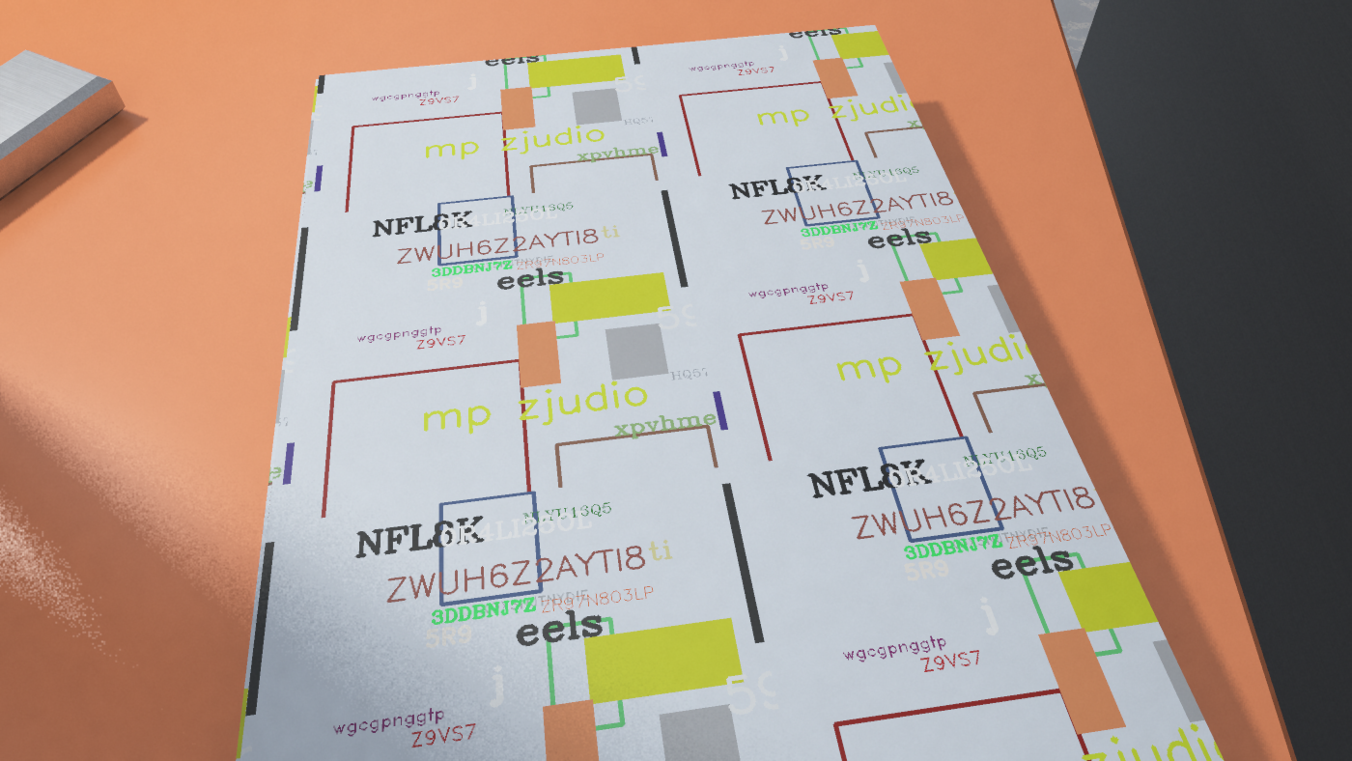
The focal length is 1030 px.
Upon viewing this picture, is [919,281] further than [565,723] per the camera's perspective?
Yes

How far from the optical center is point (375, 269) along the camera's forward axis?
0.210 meters

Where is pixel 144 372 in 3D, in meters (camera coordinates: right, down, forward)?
(-0.112, -0.002, 0.219)

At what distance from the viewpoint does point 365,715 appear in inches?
5.99

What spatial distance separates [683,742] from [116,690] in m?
0.099

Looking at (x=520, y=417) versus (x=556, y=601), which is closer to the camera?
(x=556, y=601)

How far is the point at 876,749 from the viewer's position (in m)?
0.148

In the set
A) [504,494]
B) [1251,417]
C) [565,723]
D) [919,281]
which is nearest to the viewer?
[565,723]

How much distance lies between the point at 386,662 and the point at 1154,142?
0.918 meters

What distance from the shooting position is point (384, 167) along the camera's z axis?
23.0 cm

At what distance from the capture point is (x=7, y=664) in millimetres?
178

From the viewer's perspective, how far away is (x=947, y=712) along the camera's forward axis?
0.152 m

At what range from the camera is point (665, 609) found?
162 millimetres

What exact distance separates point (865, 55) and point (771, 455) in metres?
0.123

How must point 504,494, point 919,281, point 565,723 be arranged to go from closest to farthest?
point 565,723 < point 504,494 < point 919,281

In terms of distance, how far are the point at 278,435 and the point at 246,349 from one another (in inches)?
1.86

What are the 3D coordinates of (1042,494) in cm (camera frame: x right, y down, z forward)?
(6.2, 1.9, 17.5)

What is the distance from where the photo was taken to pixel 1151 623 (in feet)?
0.526

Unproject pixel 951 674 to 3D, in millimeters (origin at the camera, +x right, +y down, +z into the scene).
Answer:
(41, 44, 155)

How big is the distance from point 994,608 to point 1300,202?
2.115ft

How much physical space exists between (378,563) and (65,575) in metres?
0.067

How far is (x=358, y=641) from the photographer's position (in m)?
0.159
